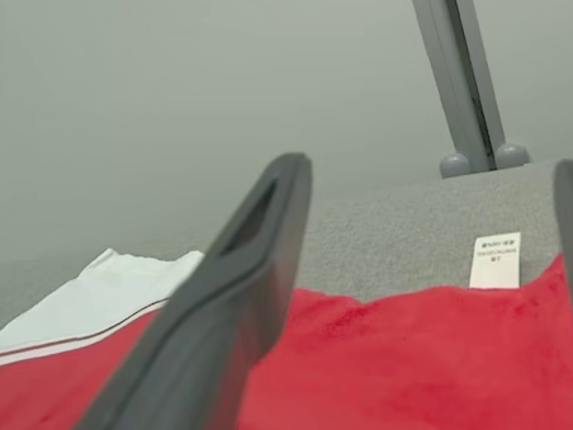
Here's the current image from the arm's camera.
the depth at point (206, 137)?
85 centimeters
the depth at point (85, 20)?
81 centimeters
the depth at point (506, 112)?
69 centimeters
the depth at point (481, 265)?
31 centimeters
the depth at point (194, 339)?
8 centimeters
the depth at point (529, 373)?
25 centimeters
